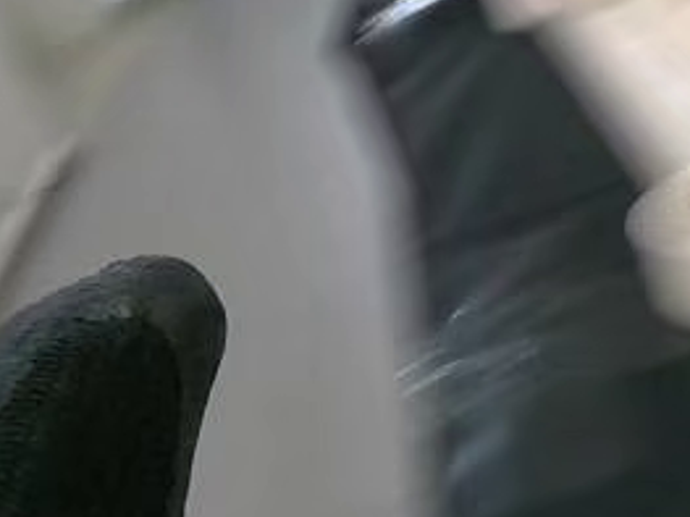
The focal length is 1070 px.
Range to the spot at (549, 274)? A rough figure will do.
Close to 39 centimetres.
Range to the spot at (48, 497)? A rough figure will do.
Close to 7 centimetres.
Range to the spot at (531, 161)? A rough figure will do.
Close to 46 centimetres.
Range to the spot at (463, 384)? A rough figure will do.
Close to 36 centimetres.
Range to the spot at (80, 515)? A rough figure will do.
Close to 8 centimetres.
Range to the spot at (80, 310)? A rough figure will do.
Close to 9 centimetres.
